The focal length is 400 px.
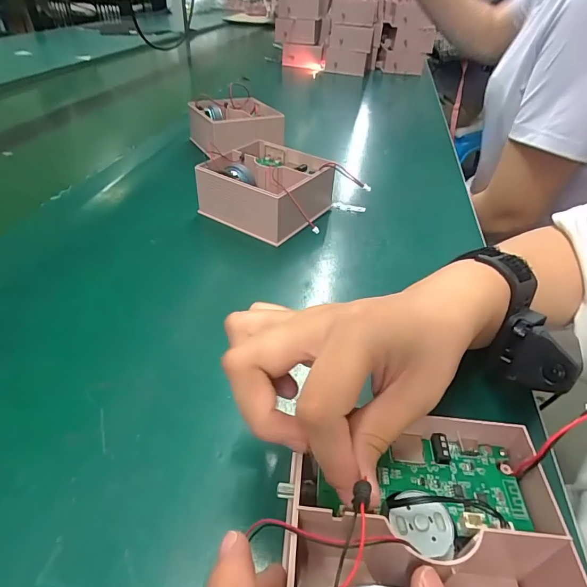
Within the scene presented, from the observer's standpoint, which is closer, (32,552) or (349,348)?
(349,348)

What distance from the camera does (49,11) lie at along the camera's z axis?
5.334ft

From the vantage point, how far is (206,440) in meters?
0.218

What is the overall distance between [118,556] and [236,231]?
280 millimetres

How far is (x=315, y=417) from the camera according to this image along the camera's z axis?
13.6 cm

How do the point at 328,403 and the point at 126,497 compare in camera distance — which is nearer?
the point at 328,403

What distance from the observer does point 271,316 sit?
178mm

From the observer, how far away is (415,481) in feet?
0.566

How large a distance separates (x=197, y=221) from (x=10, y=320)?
0.183m

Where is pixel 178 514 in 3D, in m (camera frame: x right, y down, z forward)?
(-0.054, 0.103, 0.187)

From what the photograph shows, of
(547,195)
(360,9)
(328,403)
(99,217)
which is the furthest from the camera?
(360,9)

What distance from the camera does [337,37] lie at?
97.1cm

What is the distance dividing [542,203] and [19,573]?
580mm

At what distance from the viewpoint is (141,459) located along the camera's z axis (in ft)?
0.680

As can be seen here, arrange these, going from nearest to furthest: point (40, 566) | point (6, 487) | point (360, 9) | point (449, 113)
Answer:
point (40, 566) < point (6, 487) < point (360, 9) < point (449, 113)

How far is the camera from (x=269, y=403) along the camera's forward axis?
15.3 centimetres

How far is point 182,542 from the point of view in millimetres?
179

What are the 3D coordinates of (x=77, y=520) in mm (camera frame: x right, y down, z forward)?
(-98, 103, 183)

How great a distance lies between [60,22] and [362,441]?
2184 millimetres

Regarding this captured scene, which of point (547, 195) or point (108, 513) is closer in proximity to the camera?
point (108, 513)

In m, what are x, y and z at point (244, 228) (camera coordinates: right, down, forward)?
(-0.047, -0.062, 0.385)

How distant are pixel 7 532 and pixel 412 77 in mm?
1160

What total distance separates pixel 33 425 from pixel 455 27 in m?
0.799
